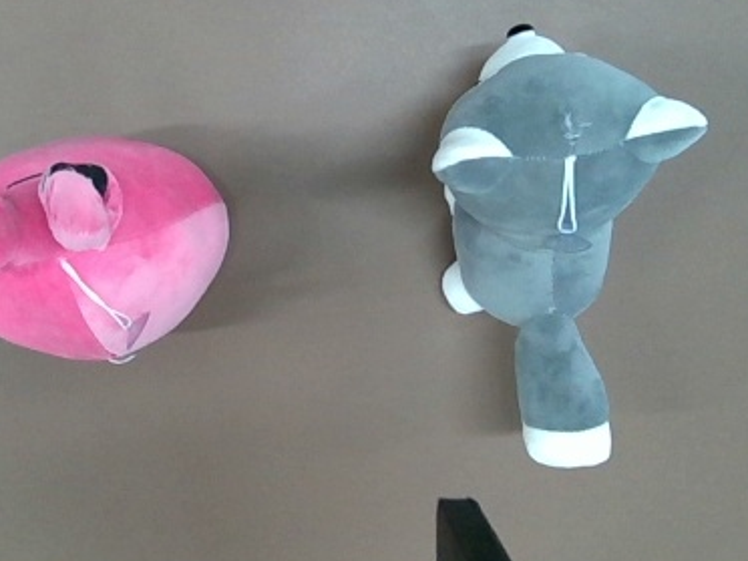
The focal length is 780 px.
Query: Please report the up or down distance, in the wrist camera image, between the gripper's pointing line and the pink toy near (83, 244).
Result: Up by 0.9 inches
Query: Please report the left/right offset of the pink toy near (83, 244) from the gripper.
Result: Left by 3.3 inches
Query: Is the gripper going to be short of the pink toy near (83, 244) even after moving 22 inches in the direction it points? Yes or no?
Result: No
